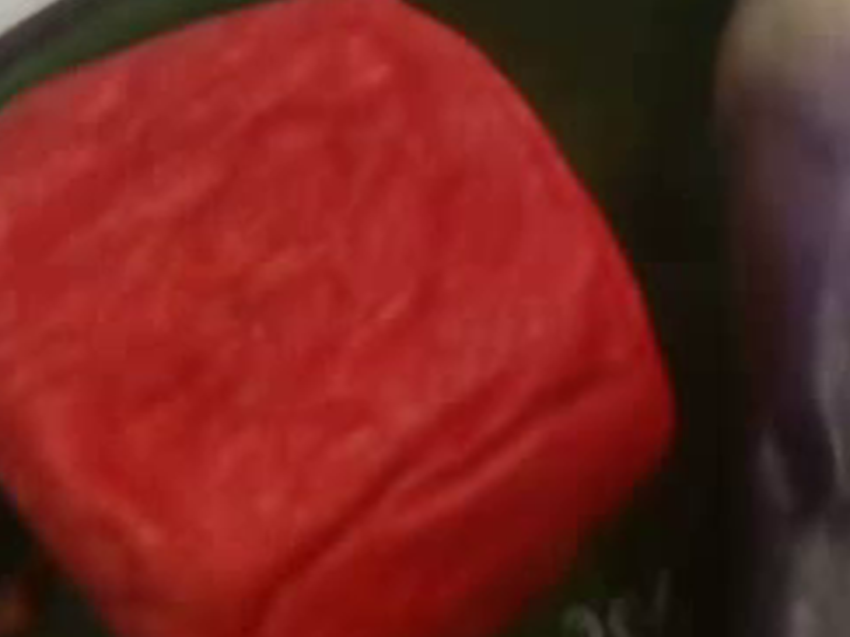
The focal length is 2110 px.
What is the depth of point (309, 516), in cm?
18.3
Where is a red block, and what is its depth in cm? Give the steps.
Location: (271, 299)
Edge pixels: (93, 64), (503, 622)
Apparent size = sqrt((503 - 93)^2 + (622 - 64)^2) = 692 px
Actual size ≈ 6.5 cm
Distance from the camera = focal length * actual size / apparent size = 2110 * 6.5 / 692 = 19.8 cm
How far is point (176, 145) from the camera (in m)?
0.191
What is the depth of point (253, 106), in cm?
19.2
